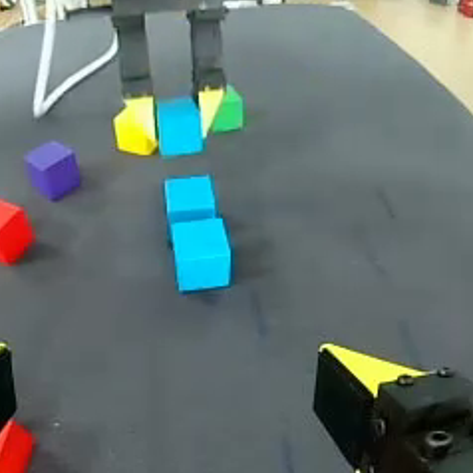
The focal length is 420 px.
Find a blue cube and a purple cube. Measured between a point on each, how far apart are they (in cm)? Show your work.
Blue cube: pixel (199, 243), depth ≈ 23.5 cm
Purple cube: pixel (50, 167), depth ≈ 29.9 cm
Difference in the image plane ≈ 11.6 cm
Depth difference = 29.9 − 23.5 = 6.4 cm
Straight-line distance = √(difference in the image plane² + depth difference²) = √(11.6² + 6.4²) = 13.2 cm
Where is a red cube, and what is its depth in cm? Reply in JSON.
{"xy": [0, 233], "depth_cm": 25.2}
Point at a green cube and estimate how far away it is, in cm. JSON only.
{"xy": [231, 118], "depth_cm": 36.5}
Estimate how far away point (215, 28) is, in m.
0.272
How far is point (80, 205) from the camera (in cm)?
30.9
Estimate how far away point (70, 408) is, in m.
0.191
